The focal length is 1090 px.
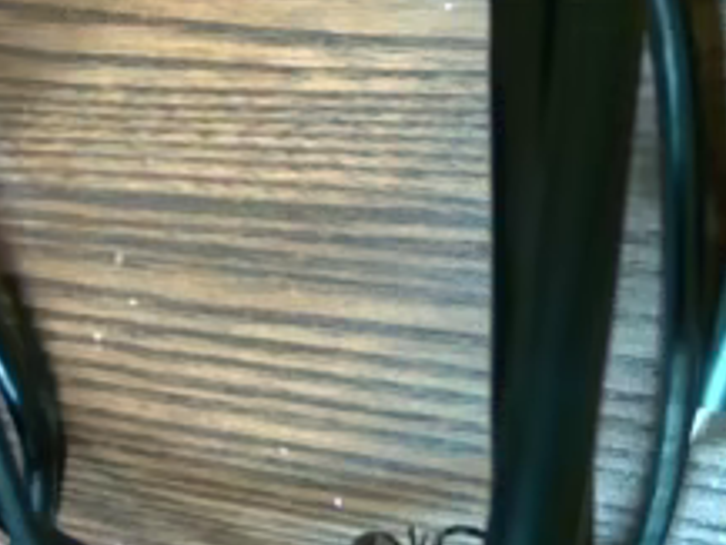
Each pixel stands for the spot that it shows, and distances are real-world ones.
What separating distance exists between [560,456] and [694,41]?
6.5 cm

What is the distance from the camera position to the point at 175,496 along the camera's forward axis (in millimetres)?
171

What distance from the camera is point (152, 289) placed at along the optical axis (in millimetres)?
158

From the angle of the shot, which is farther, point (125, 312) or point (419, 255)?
point (125, 312)

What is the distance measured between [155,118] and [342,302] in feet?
0.114

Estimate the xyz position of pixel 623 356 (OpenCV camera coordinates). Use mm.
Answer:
(32, 10, 131)

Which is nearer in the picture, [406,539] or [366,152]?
[366,152]

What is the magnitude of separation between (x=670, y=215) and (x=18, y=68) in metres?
0.091

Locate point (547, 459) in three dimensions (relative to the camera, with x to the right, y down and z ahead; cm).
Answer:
(1.1, 1.1, 6.4)

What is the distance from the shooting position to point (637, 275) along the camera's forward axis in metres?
0.126

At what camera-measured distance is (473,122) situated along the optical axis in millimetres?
127

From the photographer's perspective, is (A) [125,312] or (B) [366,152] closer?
(B) [366,152]

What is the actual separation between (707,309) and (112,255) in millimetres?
83

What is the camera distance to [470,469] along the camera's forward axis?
0.480 ft

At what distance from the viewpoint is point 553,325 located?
0.213ft

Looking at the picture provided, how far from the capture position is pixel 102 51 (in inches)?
5.75

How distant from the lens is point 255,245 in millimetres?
147

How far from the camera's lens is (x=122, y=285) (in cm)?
16.0

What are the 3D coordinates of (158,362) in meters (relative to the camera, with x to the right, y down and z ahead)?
(-0.029, 0.013, 0.162)

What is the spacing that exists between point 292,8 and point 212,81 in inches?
0.62

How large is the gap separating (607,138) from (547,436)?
0.019 m
